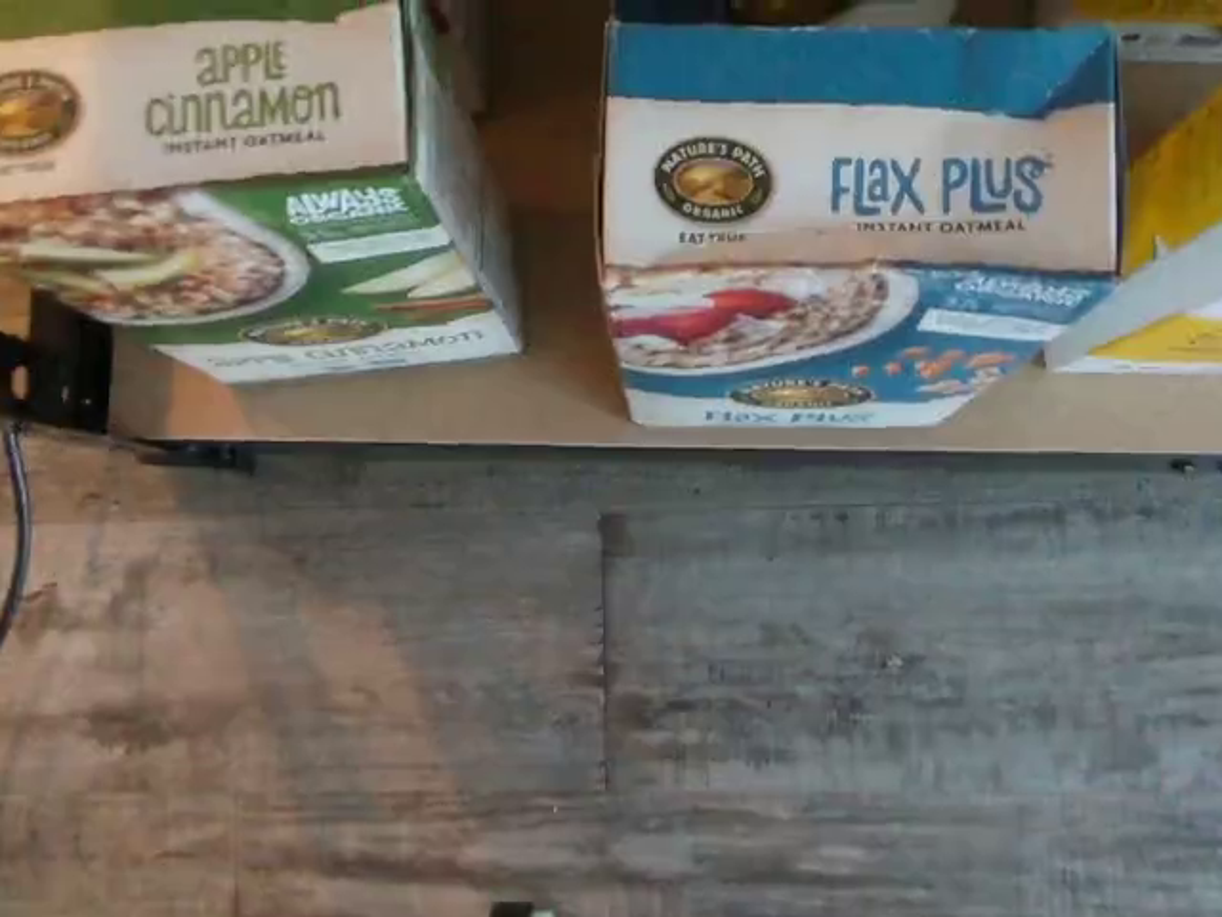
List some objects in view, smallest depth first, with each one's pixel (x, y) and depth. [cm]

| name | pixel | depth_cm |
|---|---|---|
| blue oatmeal box | [852, 228] | 28.1 |
| green oatmeal box | [247, 190] | 28.2 |
| yellow box | [1167, 314] | 35.7 |

